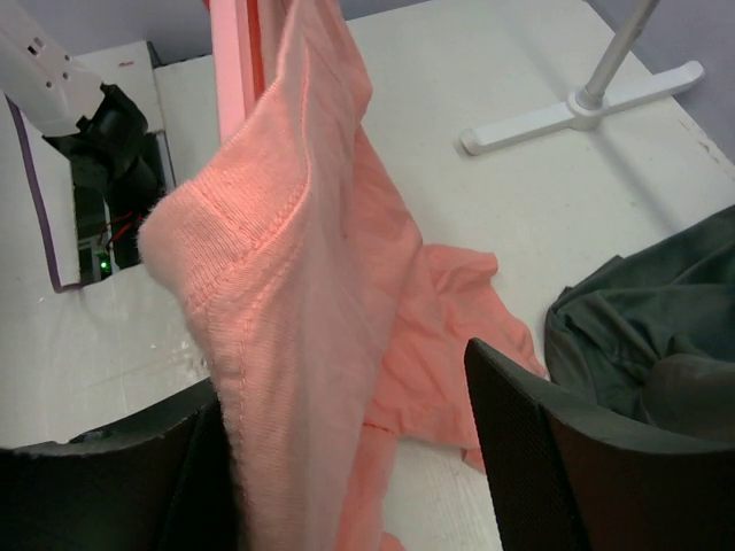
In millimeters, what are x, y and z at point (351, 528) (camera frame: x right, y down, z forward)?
(-21, 212, 387)

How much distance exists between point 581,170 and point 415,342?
0.343 metres

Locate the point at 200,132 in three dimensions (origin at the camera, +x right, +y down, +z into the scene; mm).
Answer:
(-245, -209, 624)

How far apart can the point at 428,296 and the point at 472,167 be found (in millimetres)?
221

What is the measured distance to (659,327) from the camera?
0.464m

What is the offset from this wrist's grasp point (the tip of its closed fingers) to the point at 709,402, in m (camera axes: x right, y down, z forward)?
(0.244, 0.069, 0.176)

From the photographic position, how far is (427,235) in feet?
1.797

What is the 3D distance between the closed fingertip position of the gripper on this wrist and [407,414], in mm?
296

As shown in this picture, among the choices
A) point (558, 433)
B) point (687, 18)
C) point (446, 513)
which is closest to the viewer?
point (558, 433)

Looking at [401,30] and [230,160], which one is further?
[401,30]

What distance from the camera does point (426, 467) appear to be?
435 mm

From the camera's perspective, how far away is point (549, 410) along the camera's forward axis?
0.085 meters

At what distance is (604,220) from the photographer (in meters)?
0.555

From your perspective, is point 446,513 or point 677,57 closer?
point 446,513

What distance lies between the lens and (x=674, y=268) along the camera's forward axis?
20.48 inches

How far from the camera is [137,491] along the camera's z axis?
0.062 meters

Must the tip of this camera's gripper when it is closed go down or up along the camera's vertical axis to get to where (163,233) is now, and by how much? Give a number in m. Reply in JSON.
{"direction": "up", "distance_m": 0.027}

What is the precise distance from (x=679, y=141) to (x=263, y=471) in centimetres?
71.4

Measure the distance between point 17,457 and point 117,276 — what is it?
0.550 m

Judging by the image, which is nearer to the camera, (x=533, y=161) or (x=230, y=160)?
(x=230, y=160)

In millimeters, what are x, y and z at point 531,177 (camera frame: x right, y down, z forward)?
(201, -137, 585)

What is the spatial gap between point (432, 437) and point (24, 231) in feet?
1.787

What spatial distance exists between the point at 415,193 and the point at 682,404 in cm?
36.1

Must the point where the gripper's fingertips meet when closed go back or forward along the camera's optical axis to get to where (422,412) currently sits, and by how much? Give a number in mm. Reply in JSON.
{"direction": "forward", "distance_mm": 278}

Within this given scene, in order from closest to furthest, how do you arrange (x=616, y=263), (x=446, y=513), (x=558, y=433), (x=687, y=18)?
(x=558, y=433) < (x=446, y=513) < (x=616, y=263) < (x=687, y=18)

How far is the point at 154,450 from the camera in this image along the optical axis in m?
0.068

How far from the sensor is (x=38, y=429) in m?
0.449
